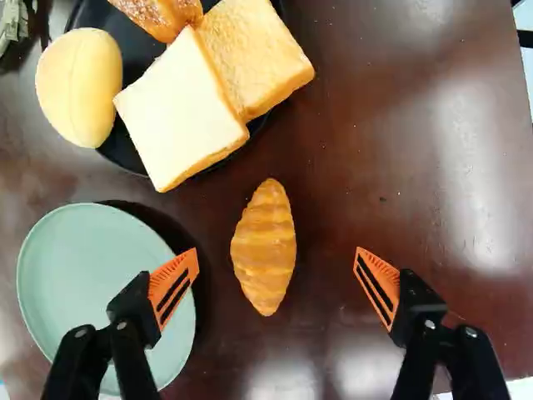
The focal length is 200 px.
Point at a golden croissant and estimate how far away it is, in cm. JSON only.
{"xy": [263, 242], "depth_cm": 18.6}
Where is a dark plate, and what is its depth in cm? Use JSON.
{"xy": [139, 47], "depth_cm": 22.0}
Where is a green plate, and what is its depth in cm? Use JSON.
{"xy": [82, 253], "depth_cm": 25.1}
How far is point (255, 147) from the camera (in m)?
0.221
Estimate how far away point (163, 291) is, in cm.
12.8
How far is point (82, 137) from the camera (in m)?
0.196
